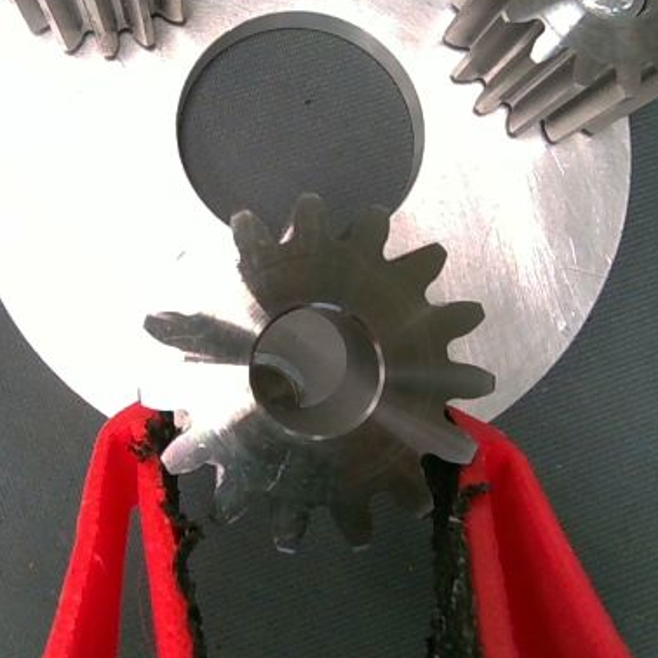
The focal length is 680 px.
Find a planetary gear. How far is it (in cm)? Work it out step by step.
Pixel: (331, 420)
Edge pixels: (214, 503), (431, 244)
Apparent size = sqrt((431 - 214)^2 + (503 - 244)^2) = 338 px
Real size ≈ 4.1 cm
Distance = focal length * real size / apparent size = 680 * 4.1 / 338 = 8.2 cm
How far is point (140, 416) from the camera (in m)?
0.087
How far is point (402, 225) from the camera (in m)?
0.132
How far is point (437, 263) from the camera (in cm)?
8.4
